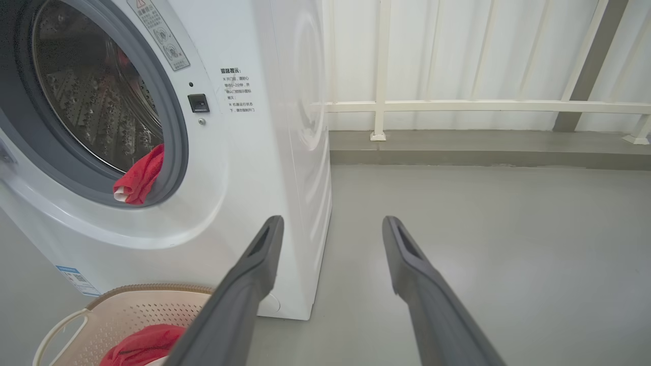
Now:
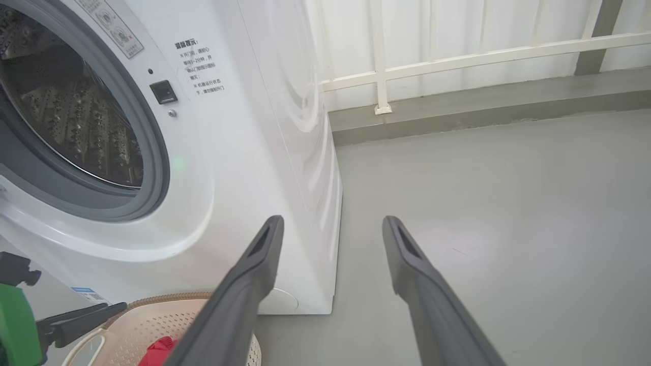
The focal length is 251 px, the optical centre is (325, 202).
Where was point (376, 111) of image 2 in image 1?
[371, 137]
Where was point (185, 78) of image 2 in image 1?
[223, 96]
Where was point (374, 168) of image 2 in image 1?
[363, 189]
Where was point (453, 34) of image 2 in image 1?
[449, 79]
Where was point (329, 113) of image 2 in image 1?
[329, 132]
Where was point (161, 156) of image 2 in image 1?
[182, 155]
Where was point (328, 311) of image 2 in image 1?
[307, 318]
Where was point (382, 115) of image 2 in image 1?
[377, 141]
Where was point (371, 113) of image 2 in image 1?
[367, 138]
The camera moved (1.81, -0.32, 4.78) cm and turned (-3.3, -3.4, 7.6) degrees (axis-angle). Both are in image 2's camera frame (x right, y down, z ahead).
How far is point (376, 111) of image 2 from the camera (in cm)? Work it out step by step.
Same point in image 1: (371, 137)
Lens distortion: small
With the camera's turn undone = (371, 137) rotated by (3.3, 3.4, -7.6) degrees = (377, 114)
Disparity in y = 114 − 111 = 3 px, too small to triangulate
Estimated depth ≈ 115.9 cm
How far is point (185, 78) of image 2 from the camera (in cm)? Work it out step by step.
Same point in image 1: (223, 96)
Lens distortion: small
With the camera's turn undone = (223, 96) rotated by (3.3, 3.4, -7.6) degrees = (224, 95)
Disparity in x = 224 − 185 = 39 px
Pixels from centre = 224 − 325 = -101 px
Depth = (focal length × move right − pixels from centre × move ahead) / disparity = (251 × 1.81 − (-101) × 4.78) / 39 = (454.31 − (-482.78)) / 39 = 937.09 / 39 = 24.0 cm
